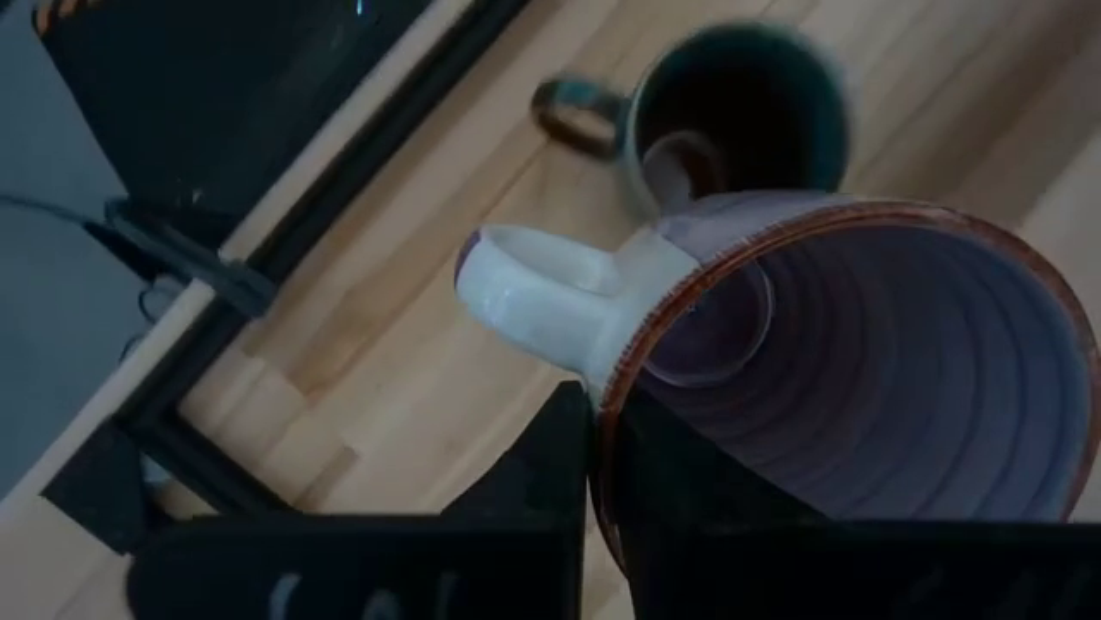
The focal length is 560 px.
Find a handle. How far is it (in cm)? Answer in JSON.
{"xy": [537, 283], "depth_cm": 11.6}
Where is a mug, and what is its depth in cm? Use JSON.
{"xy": [735, 93], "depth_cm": 27.7}
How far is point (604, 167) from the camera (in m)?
0.342
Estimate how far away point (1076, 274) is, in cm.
36.0
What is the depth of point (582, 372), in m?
0.109
